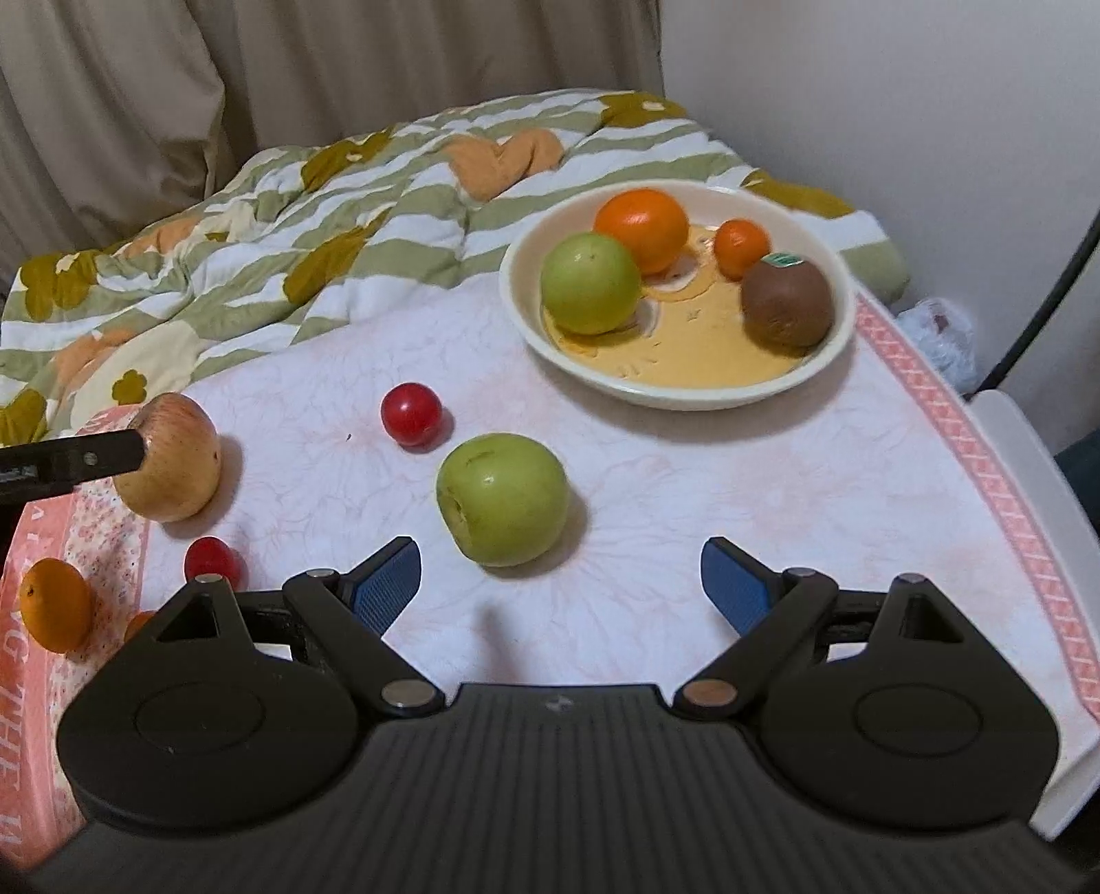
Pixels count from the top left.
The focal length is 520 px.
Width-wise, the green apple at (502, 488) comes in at 5 centimeters.
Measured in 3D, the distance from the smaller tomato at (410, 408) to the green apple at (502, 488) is 8 centimeters.
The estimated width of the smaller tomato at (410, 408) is 3 centimeters.
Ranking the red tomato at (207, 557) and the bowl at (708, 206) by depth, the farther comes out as the bowl.
